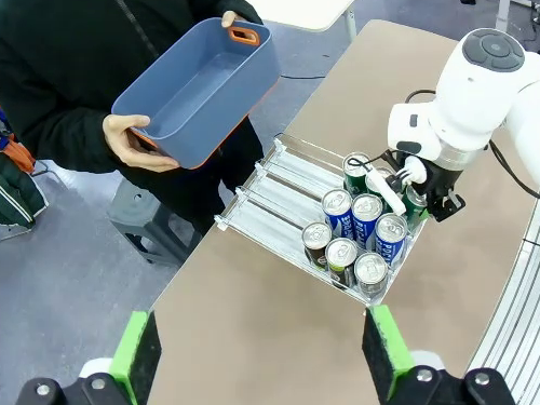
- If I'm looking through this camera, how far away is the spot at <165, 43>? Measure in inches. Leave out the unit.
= 28.2
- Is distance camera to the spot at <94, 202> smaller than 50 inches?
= nope
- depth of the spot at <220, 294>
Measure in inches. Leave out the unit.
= 30.3
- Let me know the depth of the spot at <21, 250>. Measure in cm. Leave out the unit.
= 217.5
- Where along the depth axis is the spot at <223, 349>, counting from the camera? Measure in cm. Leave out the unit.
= 71.3
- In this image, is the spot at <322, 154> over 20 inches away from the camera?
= yep
